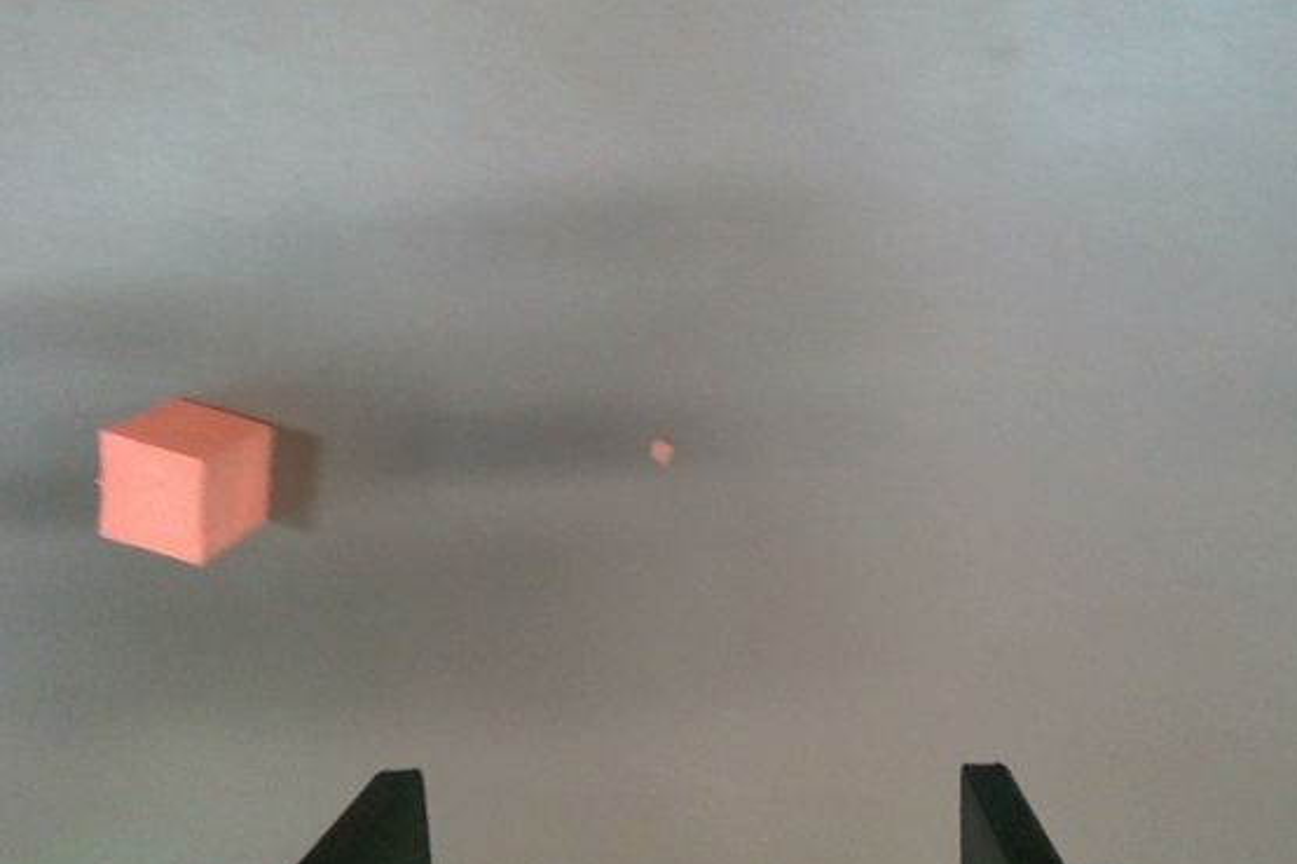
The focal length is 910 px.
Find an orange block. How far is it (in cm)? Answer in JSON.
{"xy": [183, 469], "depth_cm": 47.3}
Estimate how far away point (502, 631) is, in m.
0.558
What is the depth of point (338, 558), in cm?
55.3
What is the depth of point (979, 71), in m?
0.426
